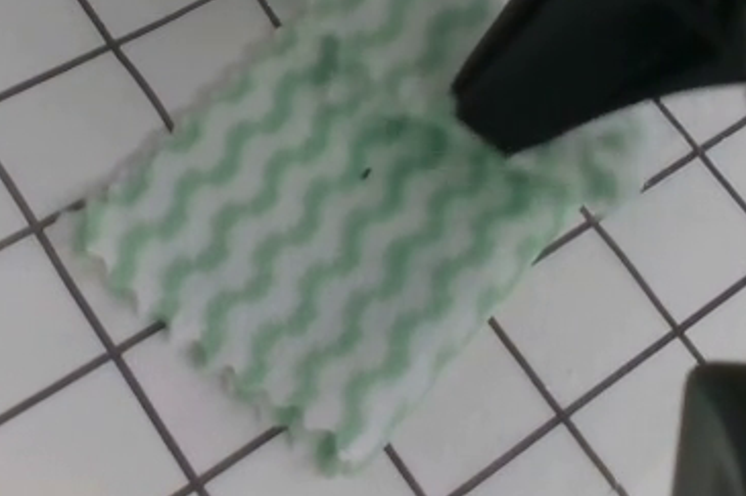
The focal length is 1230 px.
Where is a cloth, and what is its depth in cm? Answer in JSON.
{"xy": [321, 233], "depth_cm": 34.5}
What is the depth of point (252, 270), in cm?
33.6
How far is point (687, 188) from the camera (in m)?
0.38
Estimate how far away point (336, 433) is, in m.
0.32
